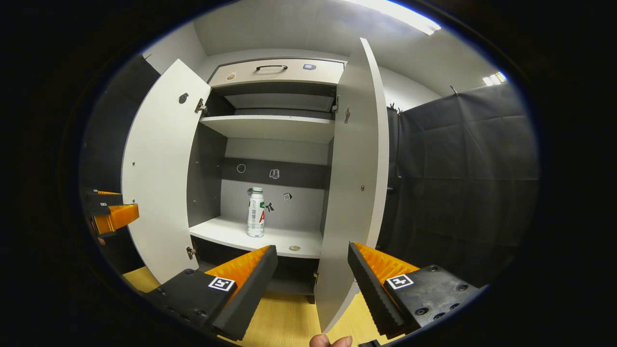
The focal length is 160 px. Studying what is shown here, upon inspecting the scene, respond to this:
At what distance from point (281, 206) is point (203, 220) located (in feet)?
1.204

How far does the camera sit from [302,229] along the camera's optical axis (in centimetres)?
67.8

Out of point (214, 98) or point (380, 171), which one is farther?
point (214, 98)

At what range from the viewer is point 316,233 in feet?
2.075

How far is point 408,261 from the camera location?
747 millimetres

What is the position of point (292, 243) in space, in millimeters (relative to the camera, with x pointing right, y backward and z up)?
(-60, -495, -264)

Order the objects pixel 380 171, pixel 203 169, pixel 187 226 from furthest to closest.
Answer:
pixel 203 169 → pixel 187 226 → pixel 380 171

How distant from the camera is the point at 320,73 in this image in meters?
0.424

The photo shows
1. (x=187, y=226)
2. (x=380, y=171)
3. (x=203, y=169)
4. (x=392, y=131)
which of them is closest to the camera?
(x=380, y=171)

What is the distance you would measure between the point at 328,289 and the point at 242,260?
27.3 centimetres

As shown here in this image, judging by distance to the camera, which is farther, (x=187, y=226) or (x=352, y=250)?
(x=187, y=226)

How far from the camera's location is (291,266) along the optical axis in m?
0.566

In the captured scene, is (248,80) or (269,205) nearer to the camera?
(248,80)

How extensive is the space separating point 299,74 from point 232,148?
0.503 metres

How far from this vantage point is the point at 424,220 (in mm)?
748

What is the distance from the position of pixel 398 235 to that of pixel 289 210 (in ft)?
2.733

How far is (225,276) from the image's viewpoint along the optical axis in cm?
7.4

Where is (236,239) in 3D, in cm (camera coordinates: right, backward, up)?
(-24.8, -44.4, -24.0)

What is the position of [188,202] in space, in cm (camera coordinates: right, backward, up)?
(-42.1, -40.9, -9.7)

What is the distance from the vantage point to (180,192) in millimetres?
354

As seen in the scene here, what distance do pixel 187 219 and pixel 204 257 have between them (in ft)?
0.798

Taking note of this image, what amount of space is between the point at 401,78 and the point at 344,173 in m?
2.456

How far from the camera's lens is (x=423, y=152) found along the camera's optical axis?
84.5cm
